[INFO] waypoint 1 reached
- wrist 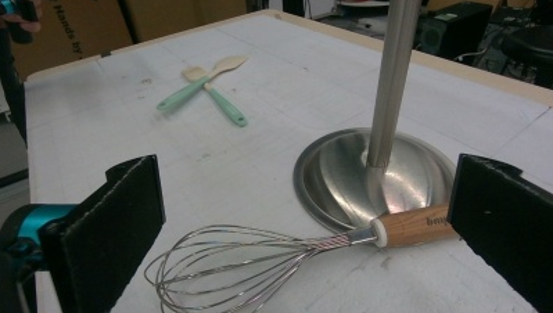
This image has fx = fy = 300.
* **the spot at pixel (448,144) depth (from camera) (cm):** 30.1
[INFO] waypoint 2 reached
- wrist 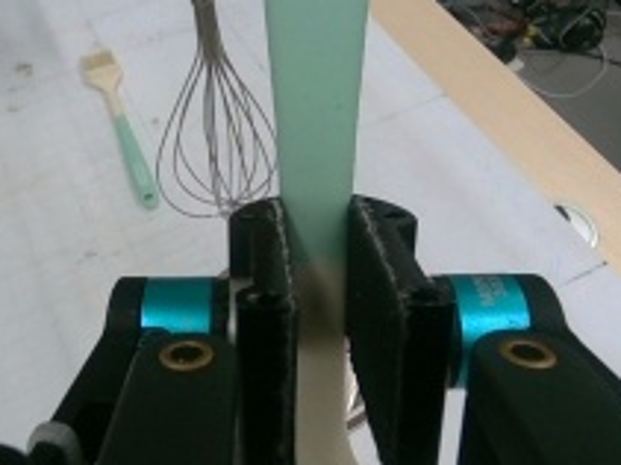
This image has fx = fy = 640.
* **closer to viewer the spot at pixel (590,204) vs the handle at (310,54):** handle at (310,54)
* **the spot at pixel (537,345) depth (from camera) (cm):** 7.4
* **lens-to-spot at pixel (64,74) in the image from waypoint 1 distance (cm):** 52.9
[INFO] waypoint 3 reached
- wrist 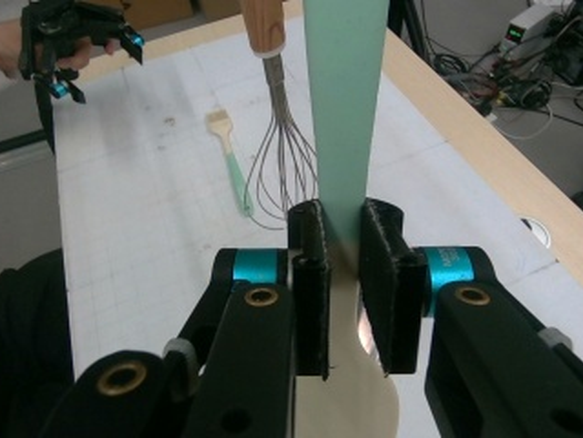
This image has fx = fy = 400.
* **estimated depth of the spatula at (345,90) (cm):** 8.4
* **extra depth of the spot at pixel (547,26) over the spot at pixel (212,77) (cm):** 90.1
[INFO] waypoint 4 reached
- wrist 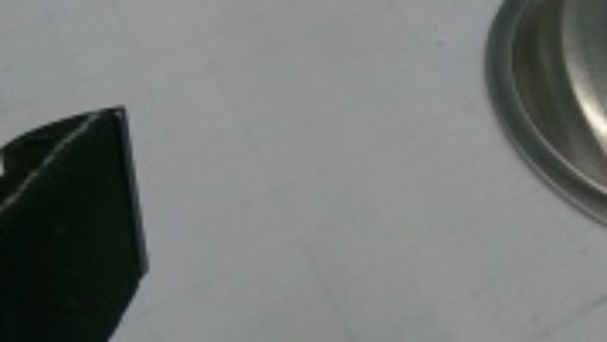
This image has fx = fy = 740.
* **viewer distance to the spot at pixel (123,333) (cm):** 21.8
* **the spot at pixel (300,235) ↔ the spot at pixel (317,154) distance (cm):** 3.0
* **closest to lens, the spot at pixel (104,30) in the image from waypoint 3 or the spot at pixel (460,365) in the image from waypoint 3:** spot at pixel (460,365) in the image from waypoint 3
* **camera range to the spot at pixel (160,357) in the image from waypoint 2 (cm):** 6.9
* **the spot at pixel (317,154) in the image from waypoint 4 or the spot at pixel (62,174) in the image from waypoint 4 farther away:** spot at pixel (317,154) in the image from waypoint 4
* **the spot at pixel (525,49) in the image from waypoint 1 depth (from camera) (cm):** 95.0
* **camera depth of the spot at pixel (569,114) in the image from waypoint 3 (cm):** 140.4
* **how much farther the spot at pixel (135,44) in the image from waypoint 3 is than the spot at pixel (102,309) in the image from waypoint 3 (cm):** 6.7
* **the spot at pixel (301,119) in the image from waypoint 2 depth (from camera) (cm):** 9.6
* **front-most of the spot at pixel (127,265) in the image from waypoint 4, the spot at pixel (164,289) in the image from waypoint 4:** spot at pixel (127,265) in the image from waypoint 4
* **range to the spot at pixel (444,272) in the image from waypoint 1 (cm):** 20.3
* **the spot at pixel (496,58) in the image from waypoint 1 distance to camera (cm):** 147.3
